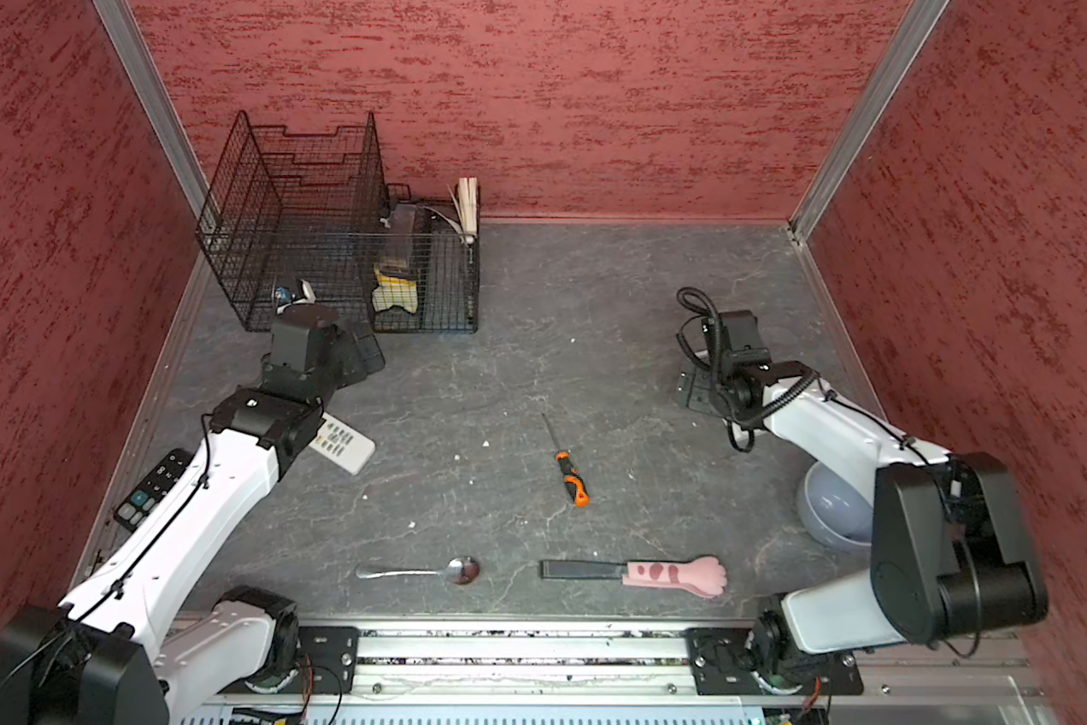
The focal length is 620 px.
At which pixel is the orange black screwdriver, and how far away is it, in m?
(576, 488), 0.869 m
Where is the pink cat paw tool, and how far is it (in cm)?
(707, 575), 79.4 cm
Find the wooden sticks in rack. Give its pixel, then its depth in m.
(467, 195), 0.989 m
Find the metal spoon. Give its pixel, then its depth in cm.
(465, 570), 79.8 cm
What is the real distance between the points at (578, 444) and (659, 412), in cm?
14.4
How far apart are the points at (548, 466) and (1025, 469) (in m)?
0.595
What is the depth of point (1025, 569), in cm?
44.6
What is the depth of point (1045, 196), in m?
0.742
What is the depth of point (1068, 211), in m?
0.716
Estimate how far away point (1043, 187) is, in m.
0.746
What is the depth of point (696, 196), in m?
1.220
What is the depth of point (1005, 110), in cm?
80.1
